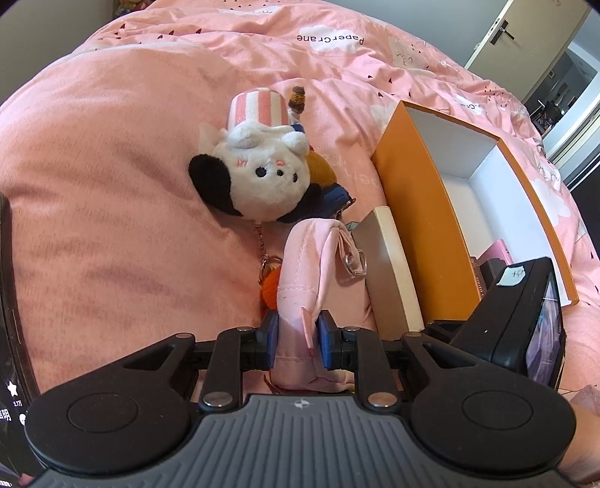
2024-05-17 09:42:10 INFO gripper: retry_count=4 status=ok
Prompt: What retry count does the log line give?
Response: The log line gives a retry count of 4.

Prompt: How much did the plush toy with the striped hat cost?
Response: Can't tell from the photo

Prompt: Give me the depth of the orange box @ x=420, y=210.
Response: 28.0 cm

Prompt: Report the point-to-point distance between the orange box @ x=420, y=210 and the pink fabric pouch @ x=311, y=270.
Response: 18.1 cm

Prompt: For pixel x=113, y=284 and the point @ x=263, y=176, whose distance to the camera is larger?
Response: The point @ x=263, y=176

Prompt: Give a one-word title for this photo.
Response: Bedtop

Prompt: Camera distance of the pink fabric pouch @ x=311, y=270?
Response: 15.8 cm

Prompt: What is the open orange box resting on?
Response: The pink bedding

